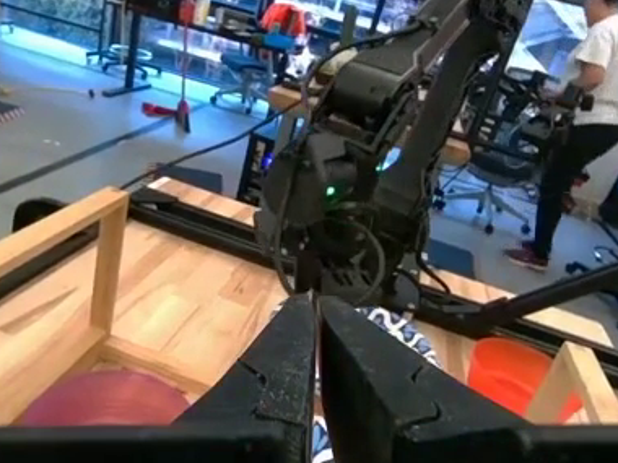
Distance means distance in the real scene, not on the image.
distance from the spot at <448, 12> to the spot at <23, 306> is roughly 54 centimeters
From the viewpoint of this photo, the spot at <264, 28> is 455 centimeters away.
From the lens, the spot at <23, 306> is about 53 centimeters away.
